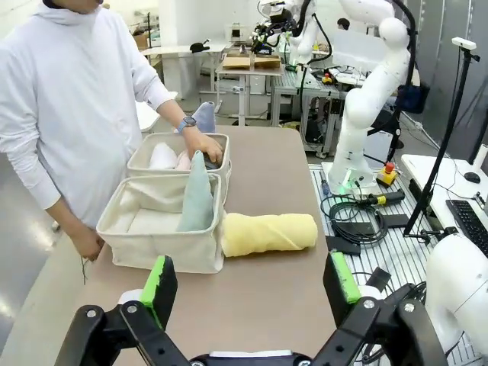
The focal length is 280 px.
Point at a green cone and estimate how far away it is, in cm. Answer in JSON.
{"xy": [197, 194], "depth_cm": 63.5}
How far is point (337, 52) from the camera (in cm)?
234.5
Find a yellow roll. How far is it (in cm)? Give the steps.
Pixel: (268, 234)
Edges: (223, 235), (317, 235)
Apparent size = 317 - 223 = 94 px
Real size ≈ 22.7 cm
Depth = focal length · real size / apparent size = 280 · 22.7 / 94 = 67.6 cm
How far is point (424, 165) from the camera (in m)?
1.17
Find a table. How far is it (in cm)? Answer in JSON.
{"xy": [267, 306], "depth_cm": 55.5}
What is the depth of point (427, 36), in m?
3.16
